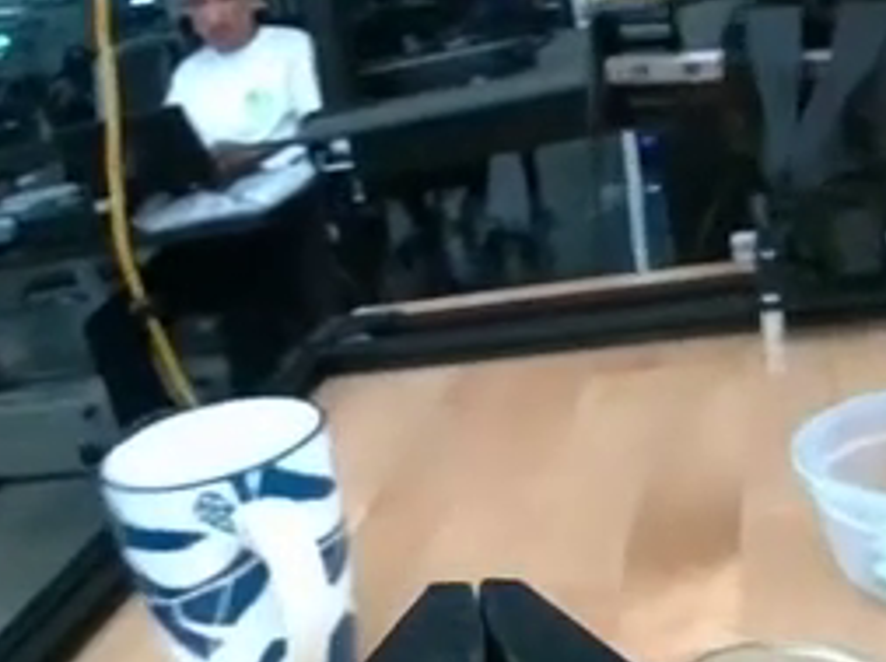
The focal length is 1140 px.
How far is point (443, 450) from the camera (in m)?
0.642
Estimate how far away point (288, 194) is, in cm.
209.4
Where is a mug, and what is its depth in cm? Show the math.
Location: (218, 488)
Edges: (138, 591), (345, 540)
Span in pixels = √((345 − 138)² + (591 − 540)²) = 213 px
True span ≈ 7.6 cm
Depth = focal length × true span ÷ span in pixels = 1140 × 7.6 ÷ 213 = 40.7 cm
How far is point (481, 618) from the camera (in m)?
0.097
